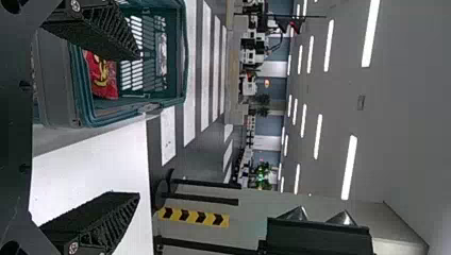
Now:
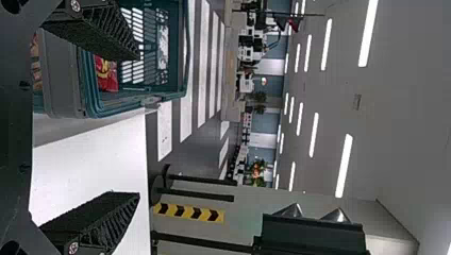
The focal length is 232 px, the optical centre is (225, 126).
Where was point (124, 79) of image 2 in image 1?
[124, 86]
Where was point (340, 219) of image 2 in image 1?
[346, 222]
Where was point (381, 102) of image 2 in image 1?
[385, 102]
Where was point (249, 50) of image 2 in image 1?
[251, 53]
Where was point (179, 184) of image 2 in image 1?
[183, 188]
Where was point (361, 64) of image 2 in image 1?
[364, 64]
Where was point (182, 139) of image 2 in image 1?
[185, 143]
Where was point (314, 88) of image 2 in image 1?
[317, 90]
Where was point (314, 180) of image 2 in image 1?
[319, 182]
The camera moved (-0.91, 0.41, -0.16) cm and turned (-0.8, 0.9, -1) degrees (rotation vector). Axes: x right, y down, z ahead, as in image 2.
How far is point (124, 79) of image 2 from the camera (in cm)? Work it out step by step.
In image 1: (124, 86)
Lens distortion: small
Corrected for the turn = (124, 86) rotated by (0.8, -0.9, 1) degrees = (120, 81)
Parallax in x = 120 - 124 = -4 px, too small to triangulate
Estimated depth ~ 51.1 cm
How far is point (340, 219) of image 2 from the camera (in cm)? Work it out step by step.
In image 1: (346, 222)
Lens distortion: small
Corrected for the turn = (346, 222) rotated by (0.8, -0.9, 1) degrees = (339, 220)
Parallax in x = 339 - 340 = -1 px, too small to triangulate
Estimated depth ~ 178.2 cm
